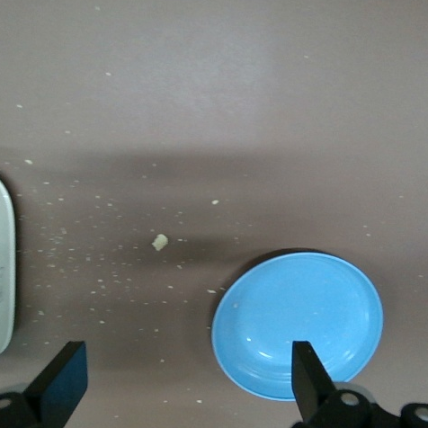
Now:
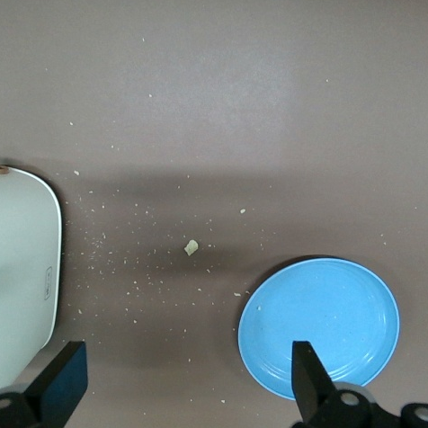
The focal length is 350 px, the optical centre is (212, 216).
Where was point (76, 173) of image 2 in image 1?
[28, 162]
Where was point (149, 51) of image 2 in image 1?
[105, 22]
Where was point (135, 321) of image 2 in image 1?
[102, 321]
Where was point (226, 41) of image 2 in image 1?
[192, 11]
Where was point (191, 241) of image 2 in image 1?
[160, 235]
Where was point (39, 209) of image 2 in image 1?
out of view
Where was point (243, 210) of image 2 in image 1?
[215, 201]
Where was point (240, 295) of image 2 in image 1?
[215, 292]
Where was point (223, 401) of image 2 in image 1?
[199, 401]
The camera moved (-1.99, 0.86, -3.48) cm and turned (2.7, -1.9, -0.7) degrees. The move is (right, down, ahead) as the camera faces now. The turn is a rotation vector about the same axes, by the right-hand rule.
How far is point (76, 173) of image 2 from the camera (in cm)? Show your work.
Same point in image 1: (28, 162)
Lens distortion: small
Corrected for the turn = (28, 162) rotated by (-2.7, 1.9, 0.7) degrees = (44, 177)
Parallax in x = 44 − 76 = -32 px
Pixels from centre = 44 − 212 = -168 px
Depth = (focal length × move right − pixels from centre × move ahead) ÷ parallax = (350 × (-1.99) − (-168) × (-3.48)) ÷ (-32) = (-696.5 − 584.64) ÷ (-32) = -1281.14 ÷ (-32) = 40.0 cm
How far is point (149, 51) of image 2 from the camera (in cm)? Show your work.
Same point in image 1: (105, 22)
Lens distortion: small
Corrected for the turn = (105, 22) rotated by (-2.7, 1.9, 0.7) degrees = (122, 44)
Parallax in x = 122 − 149 = -27 px
Pixels from centre = 122 − 212 = -90 px
Depth = (focal length × move right − pixels from centre × move ahead) ÷ parallax = (350 × (-1.99) − (-90) × (-3.48)) ÷ (-27) = (-696.5 − 313.2) ÷ (-27) = -1009.7 ÷ (-27) = 37.4 cm
